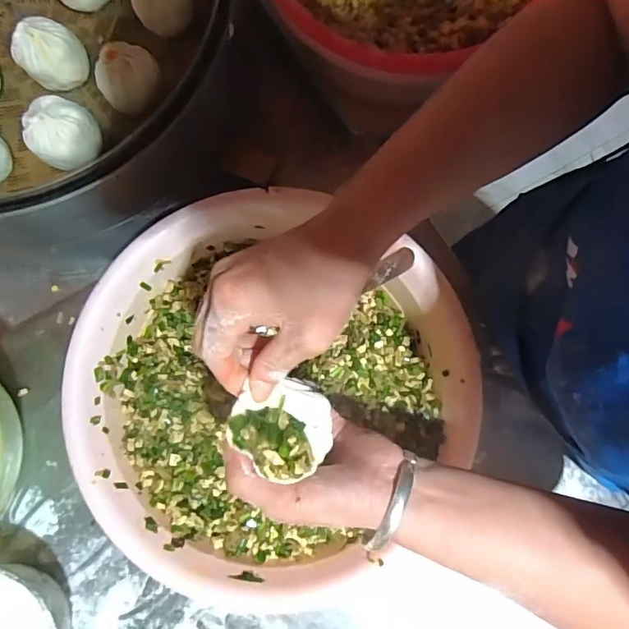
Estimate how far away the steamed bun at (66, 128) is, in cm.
46.1
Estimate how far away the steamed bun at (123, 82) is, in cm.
47.5
